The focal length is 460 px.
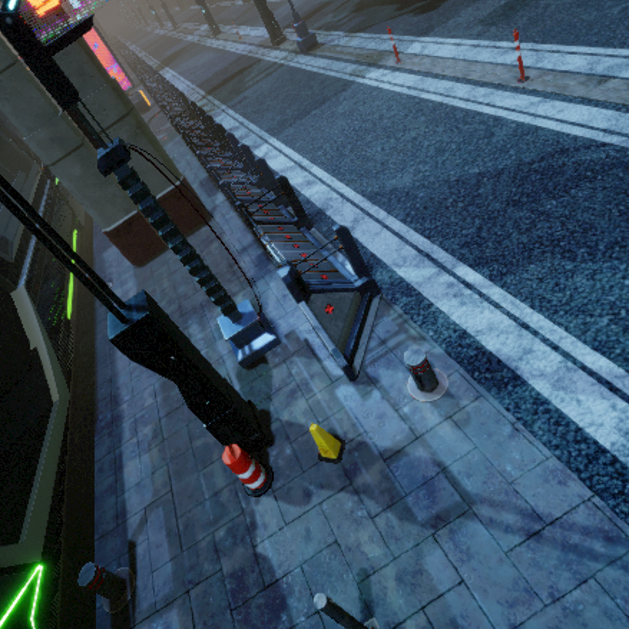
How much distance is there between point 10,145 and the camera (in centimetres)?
1210

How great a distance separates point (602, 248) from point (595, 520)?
3.16m

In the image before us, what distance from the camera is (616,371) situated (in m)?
4.85

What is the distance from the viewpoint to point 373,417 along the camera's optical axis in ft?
18.1

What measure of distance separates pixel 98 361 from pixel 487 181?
25.1ft

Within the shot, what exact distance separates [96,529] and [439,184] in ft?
24.1

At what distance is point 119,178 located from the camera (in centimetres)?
493

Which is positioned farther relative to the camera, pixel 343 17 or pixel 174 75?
pixel 174 75

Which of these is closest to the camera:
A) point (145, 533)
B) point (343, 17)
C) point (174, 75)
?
point (145, 533)

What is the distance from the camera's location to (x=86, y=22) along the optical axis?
13.3 ft

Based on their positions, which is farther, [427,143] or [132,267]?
[132,267]

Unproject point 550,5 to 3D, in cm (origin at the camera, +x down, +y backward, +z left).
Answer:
(-712, -1063, -535)

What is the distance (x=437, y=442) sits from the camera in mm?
5063

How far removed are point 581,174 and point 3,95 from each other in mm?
9691

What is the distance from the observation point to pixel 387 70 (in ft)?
40.0

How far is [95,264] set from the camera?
1179 centimetres

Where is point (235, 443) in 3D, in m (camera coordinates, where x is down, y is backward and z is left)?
(1.53, -5.59, 0.98)

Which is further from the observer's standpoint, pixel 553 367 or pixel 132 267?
pixel 132 267

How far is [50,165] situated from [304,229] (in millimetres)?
5339

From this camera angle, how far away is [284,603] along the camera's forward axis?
4.61 meters

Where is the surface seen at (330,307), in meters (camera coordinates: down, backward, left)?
(-0.12, -6.23, -0.18)

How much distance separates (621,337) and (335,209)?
5.03 meters

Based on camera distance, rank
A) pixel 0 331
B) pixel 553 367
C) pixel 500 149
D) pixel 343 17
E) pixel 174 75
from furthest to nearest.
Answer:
pixel 174 75 → pixel 343 17 → pixel 500 149 → pixel 0 331 → pixel 553 367
